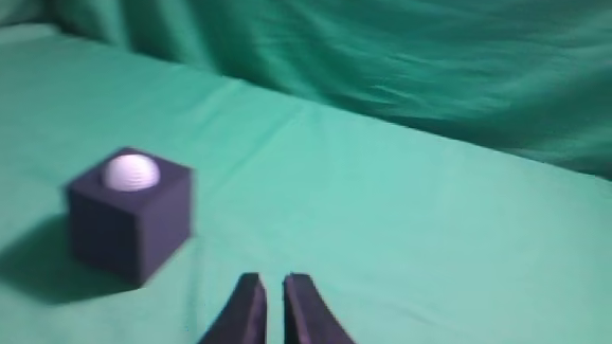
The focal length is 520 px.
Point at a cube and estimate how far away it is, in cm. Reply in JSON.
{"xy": [131, 216], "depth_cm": 41.3}
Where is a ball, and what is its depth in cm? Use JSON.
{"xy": [129, 172], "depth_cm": 43.6}
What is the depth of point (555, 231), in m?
0.574
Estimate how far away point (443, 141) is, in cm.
73.5
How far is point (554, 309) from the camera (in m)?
0.470
